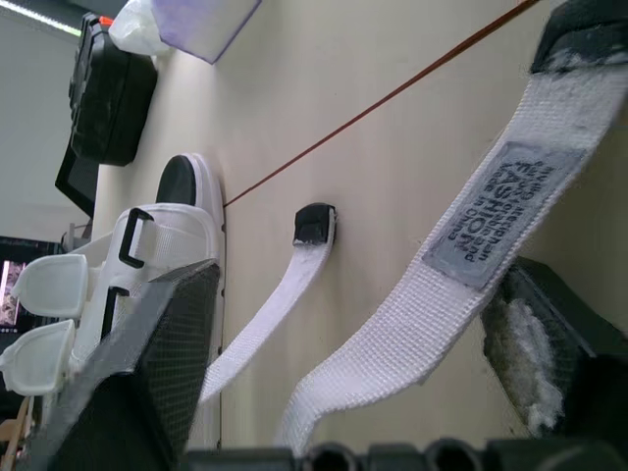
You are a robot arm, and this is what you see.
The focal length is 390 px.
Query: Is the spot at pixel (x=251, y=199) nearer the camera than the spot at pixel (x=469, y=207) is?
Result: No.
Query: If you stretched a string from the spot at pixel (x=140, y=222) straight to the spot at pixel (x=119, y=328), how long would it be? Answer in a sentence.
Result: The spot at pixel (x=140, y=222) and the spot at pixel (x=119, y=328) are 15.8 cm apart.
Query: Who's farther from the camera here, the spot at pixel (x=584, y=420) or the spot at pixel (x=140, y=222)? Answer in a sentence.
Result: Of the pair the spot at pixel (x=584, y=420) and the spot at pixel (x=140, y=222), the one farther out is the spot at pixel (x=140, y=222).
